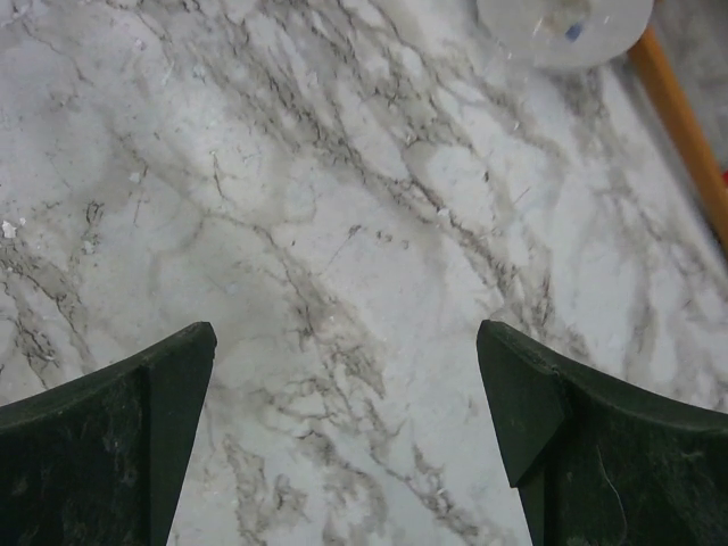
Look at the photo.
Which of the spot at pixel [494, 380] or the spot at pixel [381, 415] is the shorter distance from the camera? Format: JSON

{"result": "spot at pixel [494, 380]"}

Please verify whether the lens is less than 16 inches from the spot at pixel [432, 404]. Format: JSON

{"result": true}

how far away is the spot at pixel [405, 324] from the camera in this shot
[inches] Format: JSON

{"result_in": 11.8}

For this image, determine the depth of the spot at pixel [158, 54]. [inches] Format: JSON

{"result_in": 10.1}

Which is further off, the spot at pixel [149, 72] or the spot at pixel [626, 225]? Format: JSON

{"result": "spot at pixel [626, 225]"}

